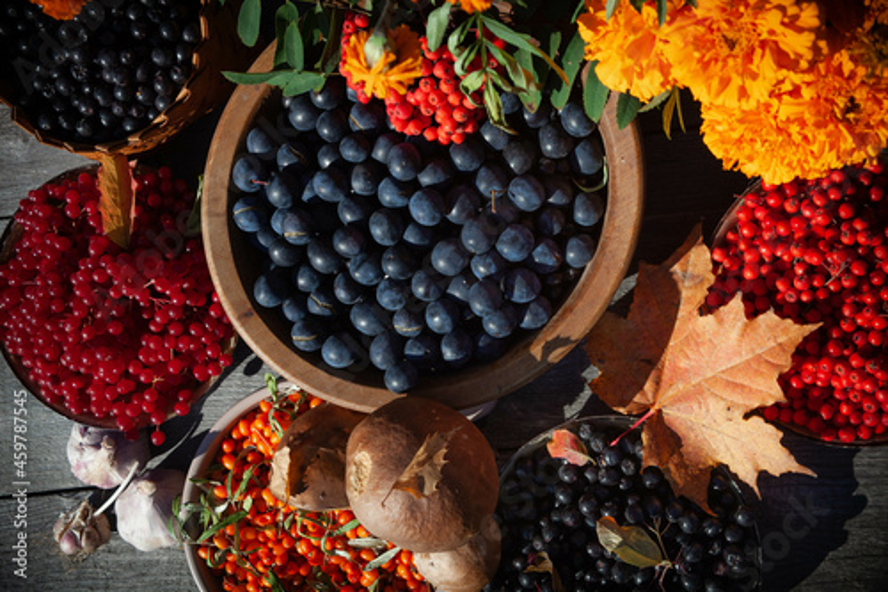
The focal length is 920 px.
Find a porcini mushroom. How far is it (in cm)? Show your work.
Location: (420, 475)
Edge pixels: (364, 420), (476, 532)
Span in pixels = √((476 - 364)² + (532 - 420)²) = 158 px
True span ≈ 6.8 cm
Distance = focal length · true span / span in pixels = 920 · 6.8 / 158 = 39.6 cm
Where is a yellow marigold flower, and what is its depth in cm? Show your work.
Location: (388, 64)
Edge pixels: (341, 70), (421, 56)
Span in pixels = √((421 - 341)² + (70 - 56)²) = 81 px
True span ≈ 3.2 cm
Distance = focal length · true span / span in pixels = 920 · 3.2 / 81 = 36.3 cm
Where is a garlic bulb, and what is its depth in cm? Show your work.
Location: (105, 456)
Edge pixels: (68, 452), (148, 457)
Span in pixels = √((148 - 68)² + (457 - 452)²) = 80 px
True span ≈ 4.4 cm
Distance = focal length · true span / span in pixels = 920 · 4.4 / 80 = 50.6 cm
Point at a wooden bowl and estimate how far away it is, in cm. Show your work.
Location: (453, 383)
Edge pixels: (208, 262), (617, 287)
Span in pixels = √((617 - 208)² + (287 - 262)²) = 410 px
True span ≈ 18.4 cm
Distance = focal length · true span / span in pixels = 920 · 18.4 / 410 = 41.3 cm
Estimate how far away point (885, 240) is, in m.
0.427
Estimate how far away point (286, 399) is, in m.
0.482
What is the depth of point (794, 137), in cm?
34.4
